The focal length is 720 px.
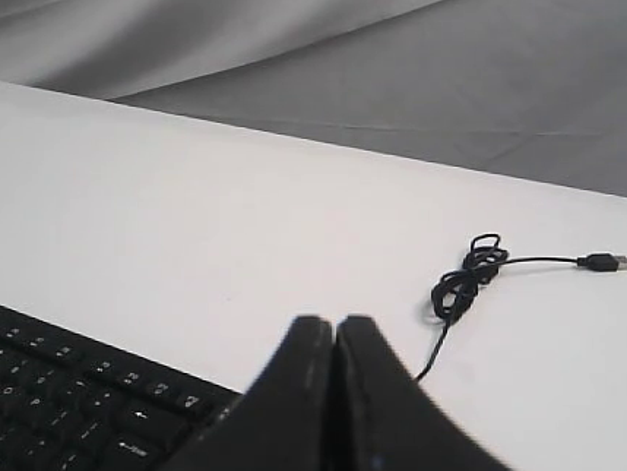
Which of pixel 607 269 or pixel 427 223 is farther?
pixel 427 223

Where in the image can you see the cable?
[464,284]

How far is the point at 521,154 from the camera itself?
0.996 meters

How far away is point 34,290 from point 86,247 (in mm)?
60

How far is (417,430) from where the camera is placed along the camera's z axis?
8.0cm

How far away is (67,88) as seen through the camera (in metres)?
1.154

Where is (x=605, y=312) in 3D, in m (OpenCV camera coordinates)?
(0.192, 0.050, 0.476)

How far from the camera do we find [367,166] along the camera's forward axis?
67.2 cm

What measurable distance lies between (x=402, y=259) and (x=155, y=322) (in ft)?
0.599

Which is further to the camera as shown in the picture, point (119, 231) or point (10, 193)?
point (10, 193)

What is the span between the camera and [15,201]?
23.73 inches

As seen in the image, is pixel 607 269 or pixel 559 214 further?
pixel 559 214

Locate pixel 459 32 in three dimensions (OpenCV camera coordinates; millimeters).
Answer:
(192, -265, 933)

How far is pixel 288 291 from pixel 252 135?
28.7 cm

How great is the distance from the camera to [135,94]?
3.779ft

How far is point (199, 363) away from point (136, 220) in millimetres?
188

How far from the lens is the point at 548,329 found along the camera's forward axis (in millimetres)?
460

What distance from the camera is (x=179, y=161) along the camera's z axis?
678 mm
